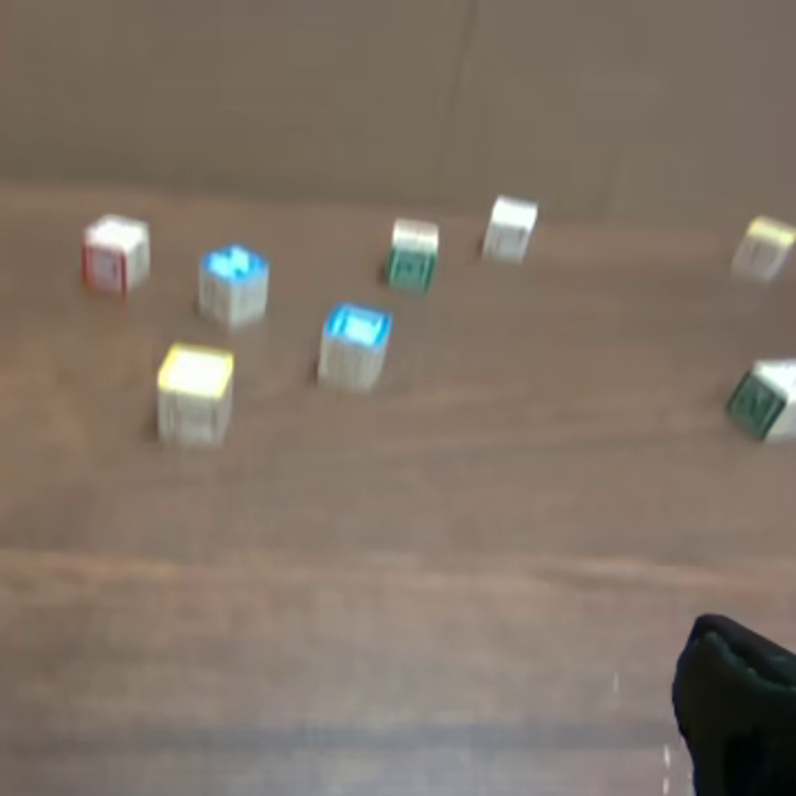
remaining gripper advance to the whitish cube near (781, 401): 259 mm.
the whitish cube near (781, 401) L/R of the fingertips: Right.
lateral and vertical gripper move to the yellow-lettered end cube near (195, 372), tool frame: Left 44 mm / down 61 mm.
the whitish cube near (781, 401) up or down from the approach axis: Down.
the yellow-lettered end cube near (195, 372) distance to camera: 327 mm.
